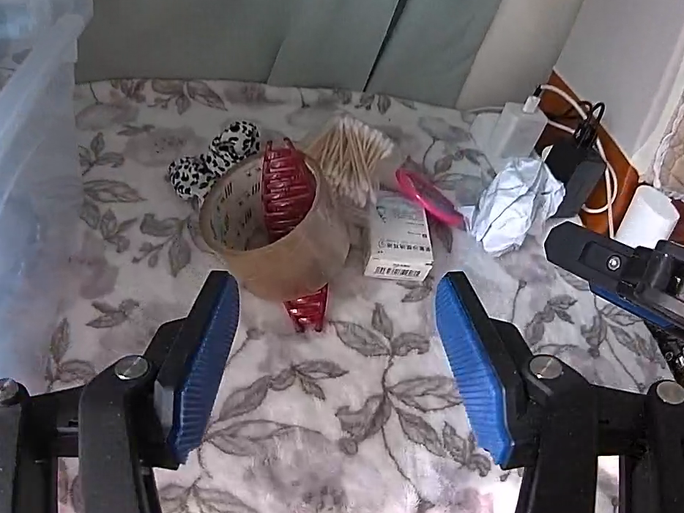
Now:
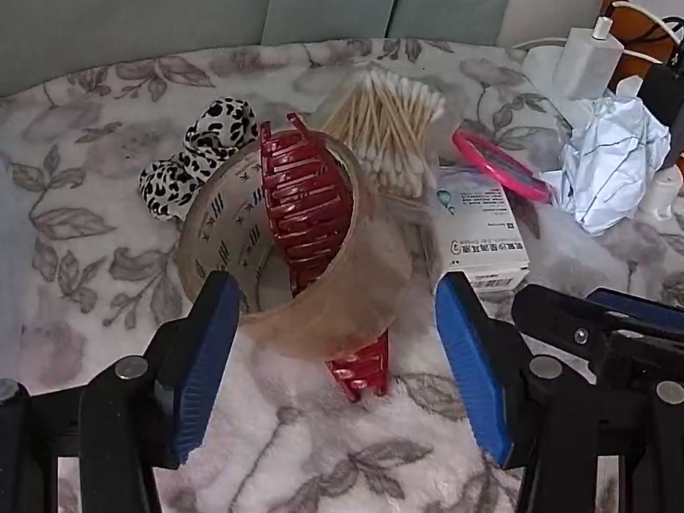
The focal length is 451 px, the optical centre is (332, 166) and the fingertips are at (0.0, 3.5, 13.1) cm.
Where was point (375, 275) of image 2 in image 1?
[324, 252]
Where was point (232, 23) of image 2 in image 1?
[247, 62]
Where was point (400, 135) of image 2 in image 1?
[356, 164]
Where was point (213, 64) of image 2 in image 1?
[227, 92]
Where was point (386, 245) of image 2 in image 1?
[335, 234]
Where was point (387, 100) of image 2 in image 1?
[351, 139]
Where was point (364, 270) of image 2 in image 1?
[316, 247]
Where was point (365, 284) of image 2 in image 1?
[316, 256]
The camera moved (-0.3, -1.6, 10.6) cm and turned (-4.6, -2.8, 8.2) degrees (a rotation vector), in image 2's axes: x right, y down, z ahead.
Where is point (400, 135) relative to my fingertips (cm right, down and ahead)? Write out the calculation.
Same point in image 1: (356, 164)
Lens distortion: small
Corrected for the turn = (356, 164) rotated by (4.6, 2.8, -8.2) degrees = (375, 123)
Shift in x = 375 - 400 = -25 px
Pixels from centre = 375 - 332 = 43 px
Depth = (focal length × move right - pixels from centre × move ahead) / shift = (451 × (-0.3) - 43 × 10.6) / (-25) = (-135.3 - 455.8) / (-25) = -591.1 / (-25) = 23.6 cm
Right of the camera = (x - centre x) × depth / focal length = (400 - 332) × 23.6 / 451 = 3.6 cm
Down from the camera = (y - centre y) × depth / focal length = (135 - 166) × 23.6 / 451 = -1.6 cm
From the fingertips = (right, down, depth) - fingertips = (3.6, -1.6, 23.6) - (0.0, 3.5, 13.1) = (3.6, -5.1, 10.5) cm
Is that point where the fingertips would close? no
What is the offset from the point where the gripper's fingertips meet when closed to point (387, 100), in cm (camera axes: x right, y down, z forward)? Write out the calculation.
Same point in image 1: (351, 139)
Lens distortion: too large to triangulate
Estimated depth ≈ 24.6 cm
Right of the camera = (x - centre x) × depth / focal length = (387 - 332) × 24.6 / 451 = 3.0 cm
Down from the camera = (y - centre y) × depth / focal length = (100 - 166) × 24.6 / 451 = -3.6 cm
From the fingertips = (right, down, depth) - fingertips = (3.0, -3.6, 24.6) - (0.0, 3.5, 13.1) = (3.0, -7.1, 11.5) cm
Is that point where the fingertips would close? no
